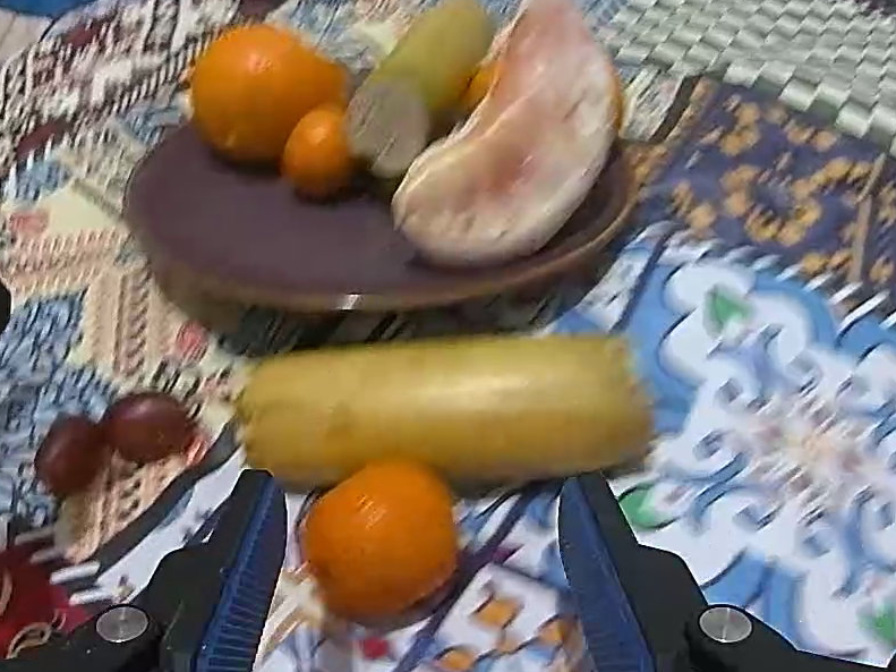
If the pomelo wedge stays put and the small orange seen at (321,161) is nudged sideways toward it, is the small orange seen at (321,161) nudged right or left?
right

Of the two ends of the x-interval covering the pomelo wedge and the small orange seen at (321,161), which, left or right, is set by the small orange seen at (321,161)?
left

